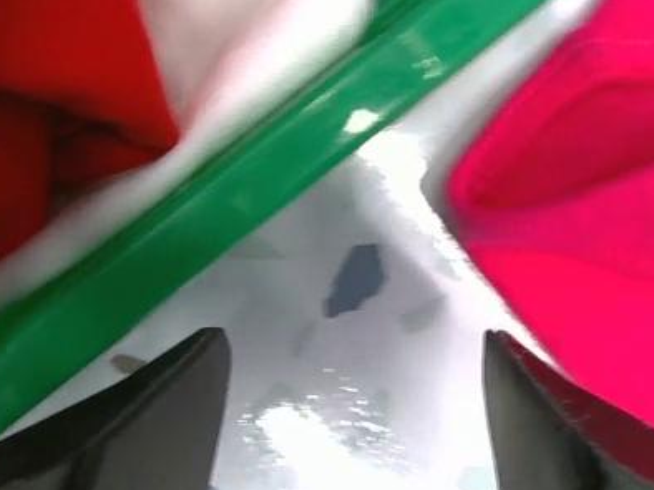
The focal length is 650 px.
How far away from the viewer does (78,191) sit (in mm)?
118

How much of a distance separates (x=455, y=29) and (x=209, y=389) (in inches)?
3.49

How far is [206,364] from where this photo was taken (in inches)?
5.35

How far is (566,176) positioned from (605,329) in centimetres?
4.4

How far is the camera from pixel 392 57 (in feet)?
0.310

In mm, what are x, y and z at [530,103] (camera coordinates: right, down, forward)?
(51, -36, 159)

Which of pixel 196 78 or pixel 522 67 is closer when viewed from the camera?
pixel 196 78

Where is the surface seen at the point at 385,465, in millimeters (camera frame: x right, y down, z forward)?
(16, 60, 176)

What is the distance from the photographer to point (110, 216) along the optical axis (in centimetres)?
11.0

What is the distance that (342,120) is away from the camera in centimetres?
9.6

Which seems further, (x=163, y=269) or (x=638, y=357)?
(x=638, y=357)

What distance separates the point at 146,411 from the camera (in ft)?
0.336

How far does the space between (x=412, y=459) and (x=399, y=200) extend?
0.071m

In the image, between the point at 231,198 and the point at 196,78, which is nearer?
the point at 231,198

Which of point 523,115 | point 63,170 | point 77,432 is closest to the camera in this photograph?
point 77,432

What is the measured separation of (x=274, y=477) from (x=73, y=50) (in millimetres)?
123

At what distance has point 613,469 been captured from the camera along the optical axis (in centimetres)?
7.3

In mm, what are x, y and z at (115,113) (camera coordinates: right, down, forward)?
(-31, -19, 98)

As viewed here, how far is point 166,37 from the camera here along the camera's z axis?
0.436 feet

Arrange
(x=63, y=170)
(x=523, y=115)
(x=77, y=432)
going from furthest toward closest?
(x=523, y=115) → (x=63, y=170) → (x=77, y=432)

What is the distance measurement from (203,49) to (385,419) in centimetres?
10.4

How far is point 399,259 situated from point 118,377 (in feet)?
0.249

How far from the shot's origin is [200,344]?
0.135 metres
